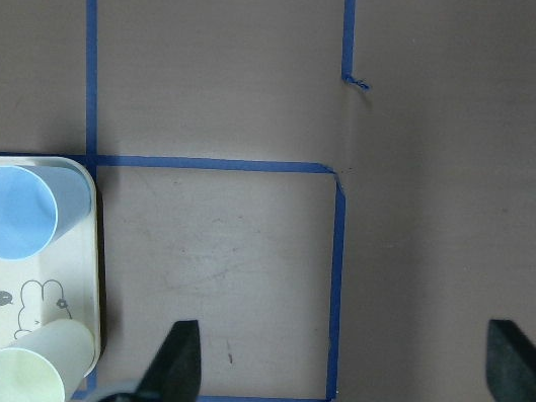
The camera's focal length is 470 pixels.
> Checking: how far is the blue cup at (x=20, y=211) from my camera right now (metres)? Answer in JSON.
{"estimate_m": 0.430}
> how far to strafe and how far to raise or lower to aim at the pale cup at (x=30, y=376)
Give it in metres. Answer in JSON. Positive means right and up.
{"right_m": -0.282, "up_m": -0.179}
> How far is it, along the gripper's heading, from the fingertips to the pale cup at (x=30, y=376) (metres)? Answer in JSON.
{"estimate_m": 0.264}
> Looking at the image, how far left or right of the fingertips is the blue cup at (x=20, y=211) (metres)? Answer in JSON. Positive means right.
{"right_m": -0.281}
